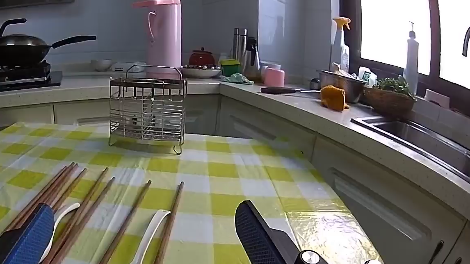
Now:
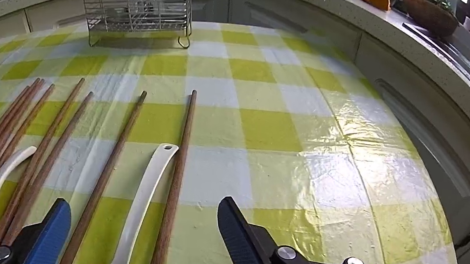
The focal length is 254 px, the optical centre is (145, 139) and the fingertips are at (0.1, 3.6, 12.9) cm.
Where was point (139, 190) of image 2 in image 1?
[146, 231]
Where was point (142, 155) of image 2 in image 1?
[148, 215]
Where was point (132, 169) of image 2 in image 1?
[142, 222]
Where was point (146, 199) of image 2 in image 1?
[150, 236]
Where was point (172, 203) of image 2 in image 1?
[165, 239]
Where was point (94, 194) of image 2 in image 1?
[120, 232]
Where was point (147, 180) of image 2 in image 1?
[151, 227]
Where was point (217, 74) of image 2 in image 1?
[198, 172]
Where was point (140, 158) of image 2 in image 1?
[147, 216]
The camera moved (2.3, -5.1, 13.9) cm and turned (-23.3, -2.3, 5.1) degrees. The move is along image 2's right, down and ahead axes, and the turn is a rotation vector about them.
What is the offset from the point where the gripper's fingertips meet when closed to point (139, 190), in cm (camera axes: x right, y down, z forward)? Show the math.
In image 1: (146, 231)
Lens distortion: too large to triangulate
Estimated depth ≈ 18.2 cm
Right of the camera = (x − centre x) × depth ÷ focal length = (139 − 145) × 18.2 ÷ 254 = -0.4 cm
Down from the camera = (y − centre y) × depth ÷ focal length = (190 − 139) × 18.2 ÷ 254 = 3.7 cm
From the fingertips = (right, down, depth) − fingertips = (-0.4, 3.7, 18.2) − (0.1, 3.6, 12.9) = (-0.5, 0.1, 5.3) cm
Between the fingers? no
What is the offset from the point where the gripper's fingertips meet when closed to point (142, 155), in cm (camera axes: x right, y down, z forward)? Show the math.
In image 1: (148, 215)
Lens distortion: too large to triangulate
Estimated depth ≈ 20.9 cm
Right of the camera = (x − centre x) × depth ÷ focal length = (142 − 145) × 20.9 ÷ 254 = -0.2 cm
Down from the camera = (y − centre y) × depth ÷ focal length = (155 − 139) × 20.9 ÷ 254 = 1.3 cm
From the fingertips = (right, down, depth) − fingertips = (-0.2, 1.3, 20.9) − (0.1, 3.6, 12.9) = (-0.3, -2.3, 8.0) cm
Between the fingers? no
